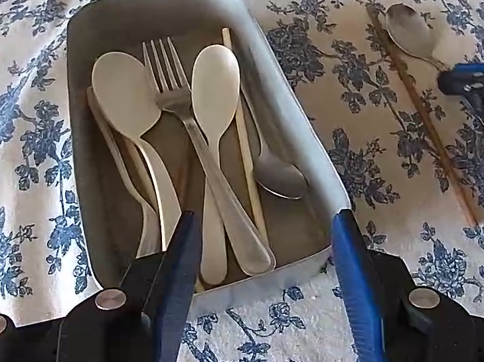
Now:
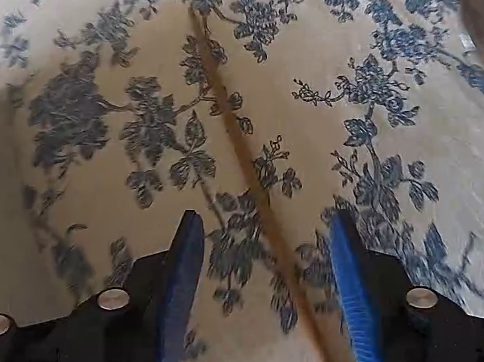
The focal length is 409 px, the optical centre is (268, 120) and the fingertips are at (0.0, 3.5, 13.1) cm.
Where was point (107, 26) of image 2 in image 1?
[308, 6]
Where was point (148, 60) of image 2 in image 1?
[344, 32]
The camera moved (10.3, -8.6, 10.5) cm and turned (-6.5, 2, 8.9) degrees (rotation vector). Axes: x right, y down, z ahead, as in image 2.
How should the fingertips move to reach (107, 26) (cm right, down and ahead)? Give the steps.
Match in image 1: (308, 6)
Lens distortion: too large to triangulate
Estimated depth ≈ 23.1 cm
Right of the camera ≈ -9.8 cm
Down from the camera ≈ -5.8 cm
Offset = (right, down, depth) − fingertips = (-9.8, -5.8, 23.1) − (0.0, 3.5, 13.1) = (-9.8, -9.3, 10.0) cm
Would closing now pinch that exact spot? no
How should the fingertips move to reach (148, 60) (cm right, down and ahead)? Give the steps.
Match in image 1: (344, 32)
Lens distortion: small
Corrected for the turn = (344, 32) rotated by (6.5, -2, -8.9) degrees = (313, -27)
Disparity in x = 313 − 148 = 165 px
Pixels from centre = 313 − 268 = 45 px
Depth = (focal length × move right − pixels from centre × move ahead) / disparity = (409 × 10.3 − 45 × 10.5) / 165 = (4212.7 − 472.5) / 165 = 3740.2 / 165 = 22.7 cm
Right of the camera ≈ -6.9 cm
Down from the camera ≈ -3.5 cm
Offset = (right, down, depth) − fingertips = (-6.9, -3.5, 22.7) − (0.0, 3.5, 13.1) = (-6.9, -7.0, 9.6) cm
Would closing now pinch that exact spot? no
